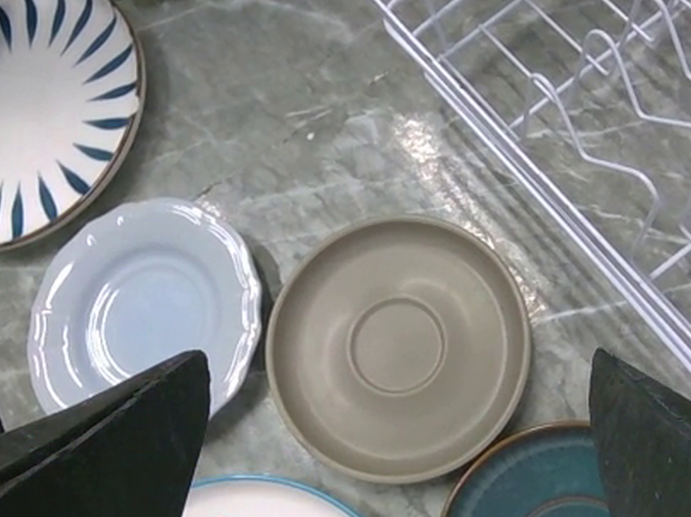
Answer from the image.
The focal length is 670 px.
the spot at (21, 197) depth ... 0.468 m
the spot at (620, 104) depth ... 0.372 m
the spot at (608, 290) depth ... 0.344 m
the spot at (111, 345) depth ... 0.416 m
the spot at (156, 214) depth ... 0.419 m
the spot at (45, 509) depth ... 0.090 m
